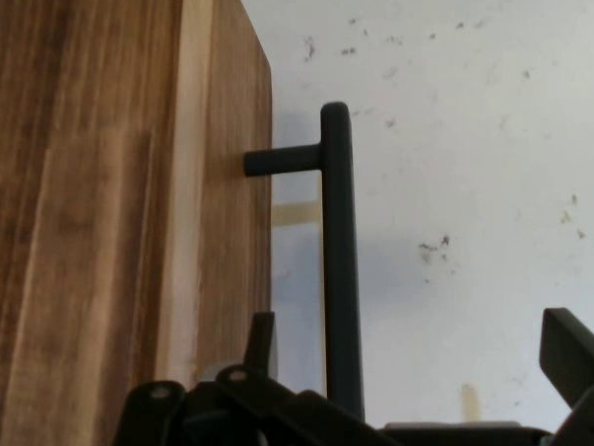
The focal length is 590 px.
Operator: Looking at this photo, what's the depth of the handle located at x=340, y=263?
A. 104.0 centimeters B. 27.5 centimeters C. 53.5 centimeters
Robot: B
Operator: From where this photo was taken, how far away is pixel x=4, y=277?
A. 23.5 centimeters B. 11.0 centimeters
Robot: A
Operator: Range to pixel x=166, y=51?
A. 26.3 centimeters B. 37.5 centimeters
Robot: A
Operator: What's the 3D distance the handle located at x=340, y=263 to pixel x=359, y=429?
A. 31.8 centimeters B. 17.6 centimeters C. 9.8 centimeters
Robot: B
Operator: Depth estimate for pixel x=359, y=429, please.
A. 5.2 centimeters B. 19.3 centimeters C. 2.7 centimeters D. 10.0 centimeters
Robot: D
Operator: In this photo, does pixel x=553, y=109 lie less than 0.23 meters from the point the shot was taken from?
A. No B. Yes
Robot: A
